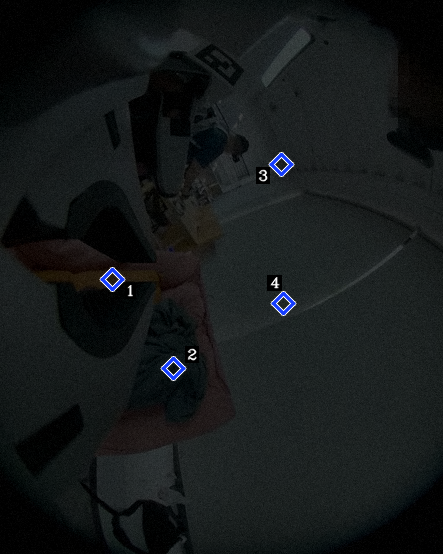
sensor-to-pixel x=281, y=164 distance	2.15 meters
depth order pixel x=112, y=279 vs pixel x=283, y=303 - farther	Pixel x=283, y=303
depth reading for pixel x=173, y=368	0.21 meters
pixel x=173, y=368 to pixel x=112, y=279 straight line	0.31 meters
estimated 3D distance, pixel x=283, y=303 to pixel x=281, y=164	3.08 meters
